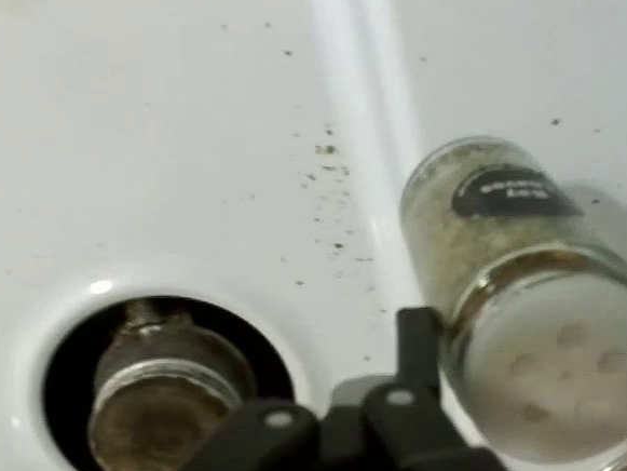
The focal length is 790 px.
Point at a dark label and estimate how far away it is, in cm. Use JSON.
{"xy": [506, 190], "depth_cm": 18.6}
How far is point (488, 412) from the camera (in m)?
0.153
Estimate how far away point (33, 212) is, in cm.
29.1
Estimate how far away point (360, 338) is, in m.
0.323
